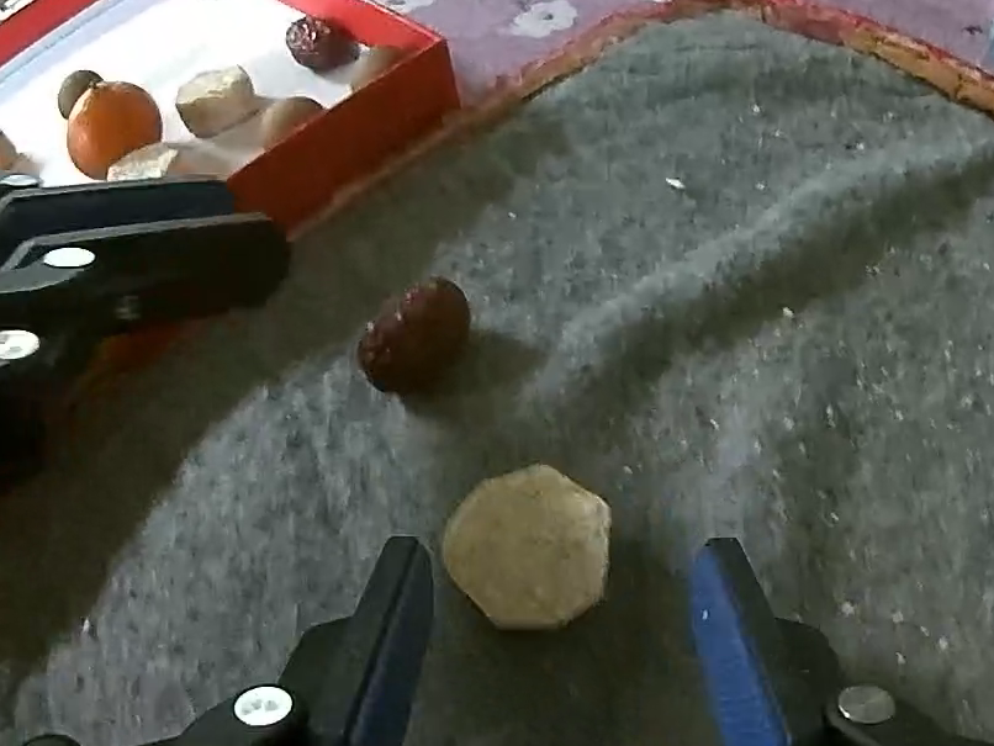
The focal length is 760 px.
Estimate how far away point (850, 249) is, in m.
0.17
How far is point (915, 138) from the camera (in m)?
0.19
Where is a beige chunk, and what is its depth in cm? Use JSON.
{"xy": [533, 546], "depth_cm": 13.3}
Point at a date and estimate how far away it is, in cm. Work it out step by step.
Location: (416, 332)
Opposite edges: (373, 385), (464, 294)
Size in the image = √((464 - 373)² + (385 - 294)²) = 129 px
Physical size ≈ 2.8 cm
Distance = focal length · physical size / size in the image = 760 · 2.8 / 129 = 16.5 cm
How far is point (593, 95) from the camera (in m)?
0.21
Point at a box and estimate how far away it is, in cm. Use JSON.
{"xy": [344, 131], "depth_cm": 19.5}
